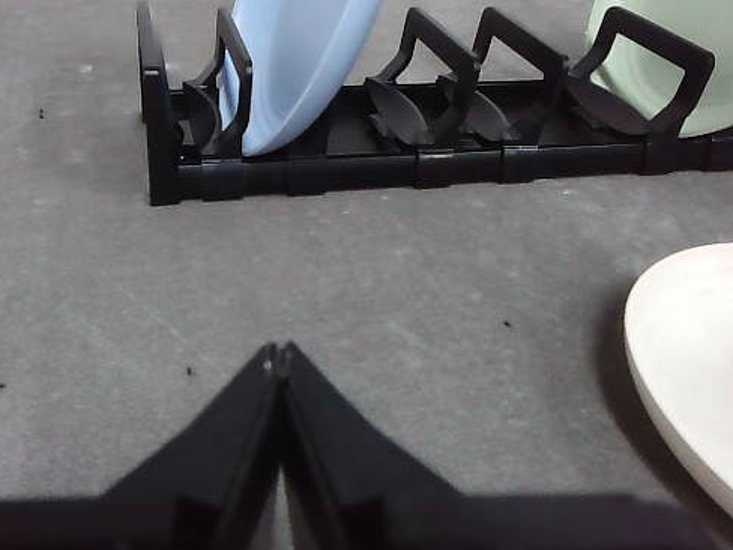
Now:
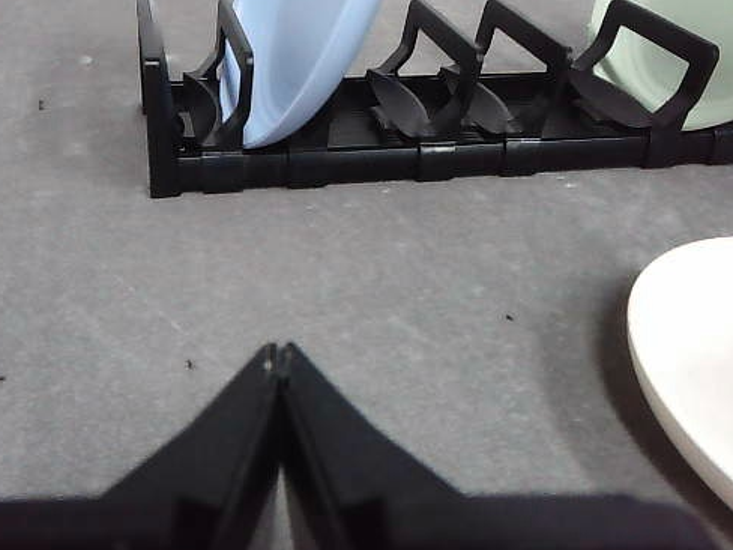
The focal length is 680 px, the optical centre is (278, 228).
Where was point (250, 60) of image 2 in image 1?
[249, 69]
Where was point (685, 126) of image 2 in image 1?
[682, 133]
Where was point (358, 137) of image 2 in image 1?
[356, 145]
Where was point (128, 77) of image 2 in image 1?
[128, 86]
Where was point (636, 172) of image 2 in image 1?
[633, 178]
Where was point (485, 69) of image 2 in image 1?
[483, 77]
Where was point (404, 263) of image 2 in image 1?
[403, 270]
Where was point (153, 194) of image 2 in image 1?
[153, 202]
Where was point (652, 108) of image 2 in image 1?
[649, 116]
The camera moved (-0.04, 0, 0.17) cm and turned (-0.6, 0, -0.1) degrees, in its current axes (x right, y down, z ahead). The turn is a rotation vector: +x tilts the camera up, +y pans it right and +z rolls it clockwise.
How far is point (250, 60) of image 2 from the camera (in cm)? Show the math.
Match in image 1: (249, 69)
Lens distortion: small
With the camera's turn undone = (249, 69) rotated by (0.6, 0, 0.1) degrees = (249, 61)
Shift in x = 249 - 250 = -1 px, too small to triangulate
Depth by eye ≈ 37.2 cm
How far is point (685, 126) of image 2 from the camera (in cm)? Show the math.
Match in image 1: (682, 133)
Lens distortion: small
With the camera's turn undone = (682, 133) rotated by (0.6, 0, 0.1) degrees = (683, 126)
Shift in x = 683 - 685 = -2 px, too small to triangulate
Depth by eye ≈ 43.8 cm
